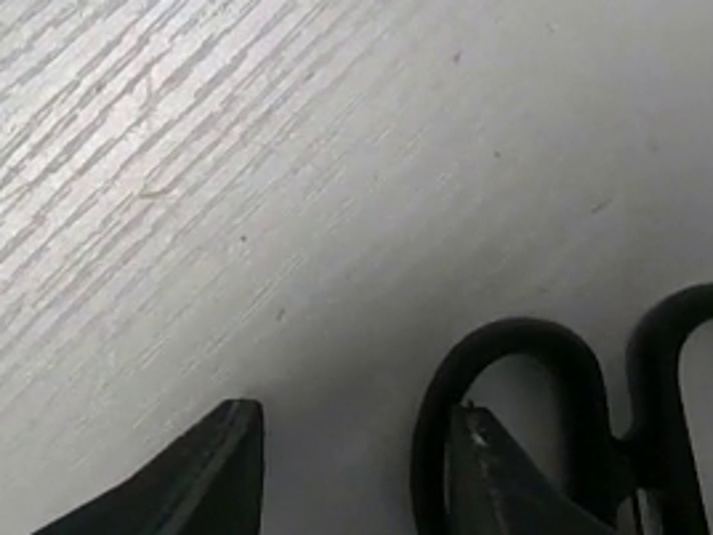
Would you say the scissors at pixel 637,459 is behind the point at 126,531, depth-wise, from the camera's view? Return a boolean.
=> true
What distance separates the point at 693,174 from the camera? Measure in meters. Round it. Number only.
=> 0.15
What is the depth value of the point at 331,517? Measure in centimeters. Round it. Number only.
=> 15
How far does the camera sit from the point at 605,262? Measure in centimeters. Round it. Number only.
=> 15
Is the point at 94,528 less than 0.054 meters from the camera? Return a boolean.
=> false
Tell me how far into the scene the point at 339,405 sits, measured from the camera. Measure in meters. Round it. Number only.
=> 0.15
